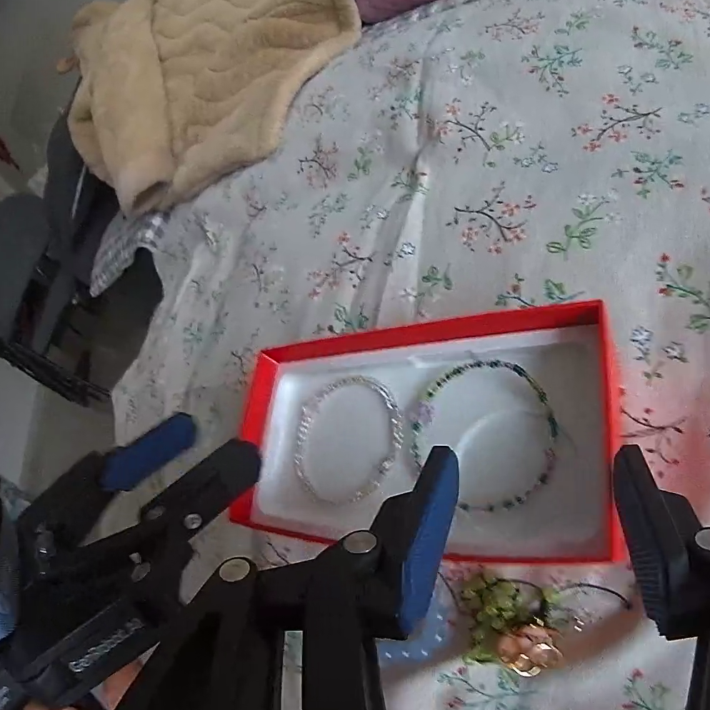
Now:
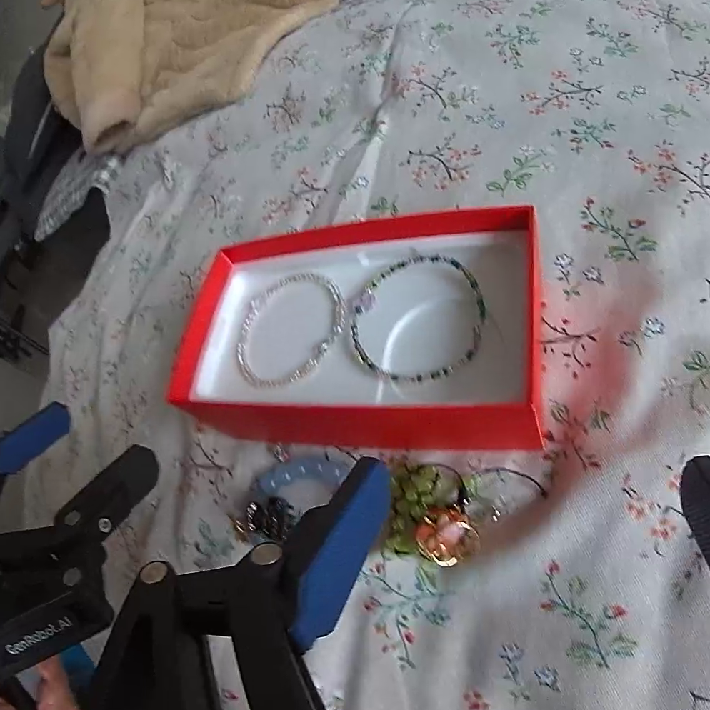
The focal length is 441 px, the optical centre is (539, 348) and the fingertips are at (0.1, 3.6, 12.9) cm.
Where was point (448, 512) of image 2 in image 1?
[529, 628]
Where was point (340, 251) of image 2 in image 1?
[390, 353]
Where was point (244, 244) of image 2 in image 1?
[288, 343]
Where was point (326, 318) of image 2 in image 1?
[383, 432]
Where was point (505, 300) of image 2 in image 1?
[577, 407]
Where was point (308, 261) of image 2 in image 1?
[358, 363]
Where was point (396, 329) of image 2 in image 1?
[460, 446]
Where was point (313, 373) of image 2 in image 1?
[377, 494]
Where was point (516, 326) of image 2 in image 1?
[591, 436]
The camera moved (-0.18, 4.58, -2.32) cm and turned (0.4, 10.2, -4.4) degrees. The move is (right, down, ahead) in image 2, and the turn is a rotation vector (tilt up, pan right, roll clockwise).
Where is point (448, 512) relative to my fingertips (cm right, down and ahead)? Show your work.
Match in image 1: (529, 628)
Lens distortion: too large to triangulate
Depth ≈ 17.7 cm
Right of the camera ≈ -3.9 cm
Down from the camera ≈ 7.1 cm
From the fingertips = (right, down, depth) - fingertips = (-3.9, 7.1, 17.7) - (0.1, 3.6, 12.9) = (-4.0, 3.5, 4.8) cm
Between the fingers? no
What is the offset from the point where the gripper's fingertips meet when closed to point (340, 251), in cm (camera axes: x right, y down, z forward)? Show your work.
Match in image 1: (390, 353)
Lens distortion: too large to triangulate
Depth ≈ 20.2 cm
Right of the camera ≈ -10.0 cm
Down from the camera ≈ -4.8 cm
From the fingertips = (right, down, depth) - fingertips = (-10.0, -4.8, 20.2) - (0.1, 3.6, 12.9) = (-10.1, -8.4, 7.3) cm
Between the fingers? no
